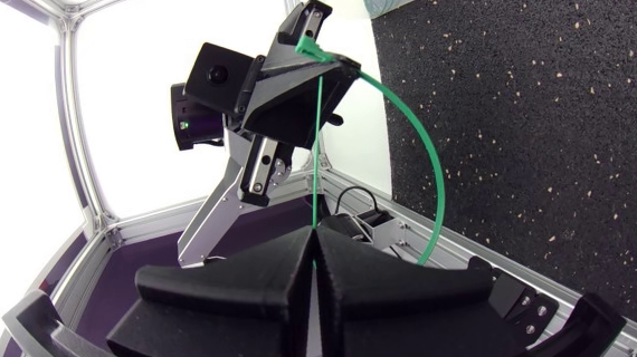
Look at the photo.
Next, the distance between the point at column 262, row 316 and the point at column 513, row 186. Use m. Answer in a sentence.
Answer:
The distance is about 0.319 meters.
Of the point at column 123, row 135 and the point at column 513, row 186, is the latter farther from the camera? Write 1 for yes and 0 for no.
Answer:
0
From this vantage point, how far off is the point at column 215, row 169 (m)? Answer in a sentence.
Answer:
It's 0.728 meters away.
